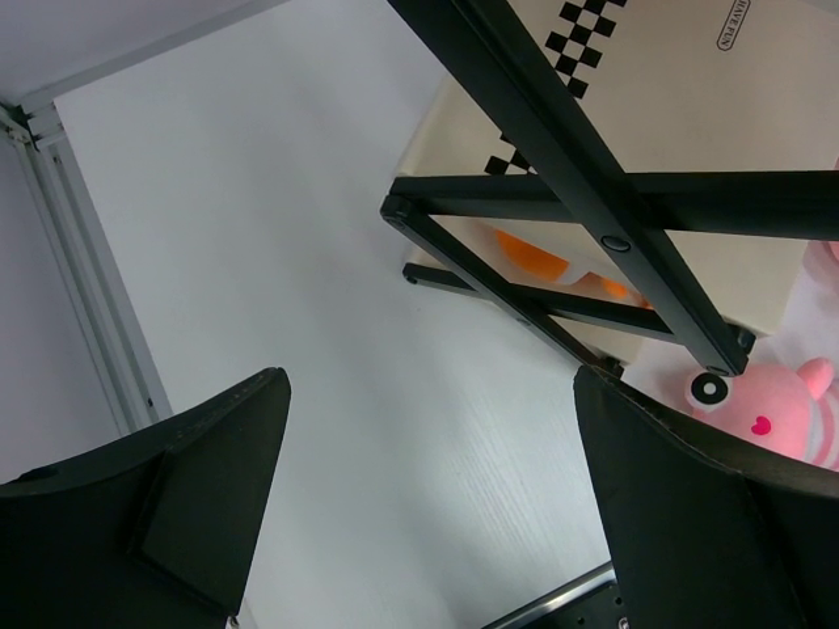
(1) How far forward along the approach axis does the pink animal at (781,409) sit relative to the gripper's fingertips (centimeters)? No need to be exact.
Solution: The forward distance from the fingertips along the approach axis to the pink animal at (781,409) is 13 centimeters.
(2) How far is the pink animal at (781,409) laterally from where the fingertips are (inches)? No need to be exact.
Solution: Compared with the fingertips, the pink animal at (781,409) sits off to the side by 12 inches right.
